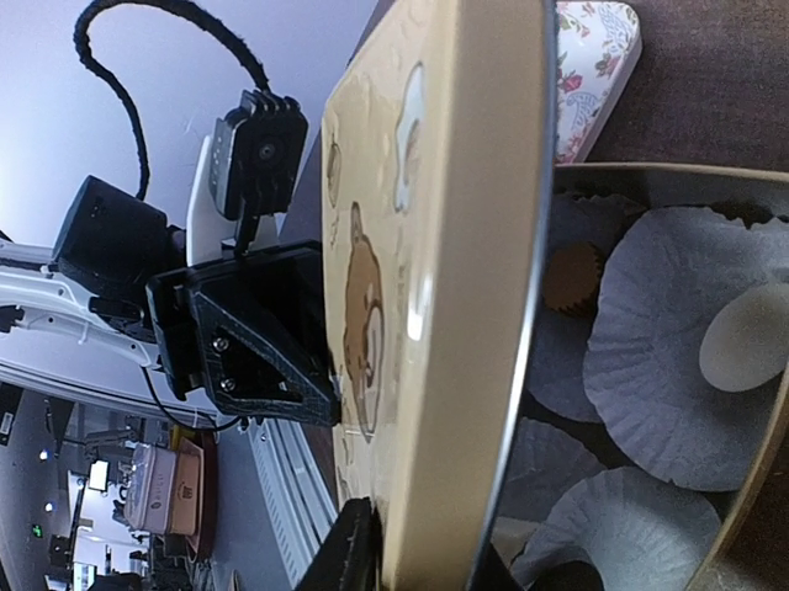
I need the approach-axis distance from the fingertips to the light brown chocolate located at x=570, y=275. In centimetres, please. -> 8.2cm
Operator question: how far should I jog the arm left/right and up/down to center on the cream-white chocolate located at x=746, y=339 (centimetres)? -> 10.2cm to the right, then 3.6cm up
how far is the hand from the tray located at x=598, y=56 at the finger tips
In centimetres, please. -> 23.1cm
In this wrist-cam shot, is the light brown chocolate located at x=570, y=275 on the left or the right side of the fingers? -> right
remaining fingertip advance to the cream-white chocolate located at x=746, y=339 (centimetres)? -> 1.9cm
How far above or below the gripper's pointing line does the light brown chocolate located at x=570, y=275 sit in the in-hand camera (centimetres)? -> 3.1cm up
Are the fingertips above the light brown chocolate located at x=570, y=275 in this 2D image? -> no
